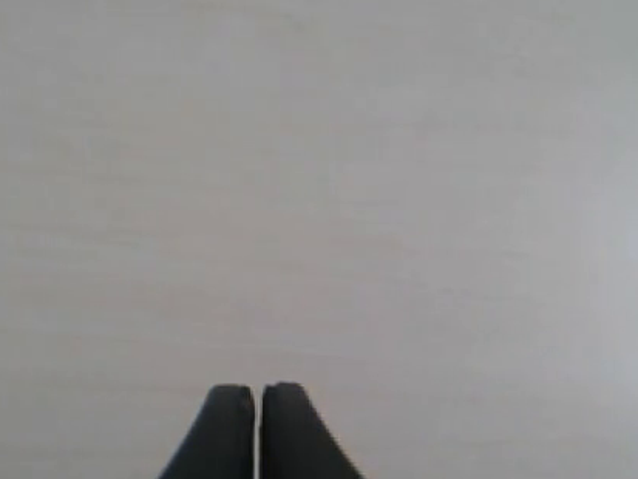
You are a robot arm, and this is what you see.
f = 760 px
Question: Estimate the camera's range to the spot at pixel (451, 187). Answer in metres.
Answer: Looks like 0.211 metres.

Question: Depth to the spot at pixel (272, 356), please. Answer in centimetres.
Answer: Around 19.9 centimetres.

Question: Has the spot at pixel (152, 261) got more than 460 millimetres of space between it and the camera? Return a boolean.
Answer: False

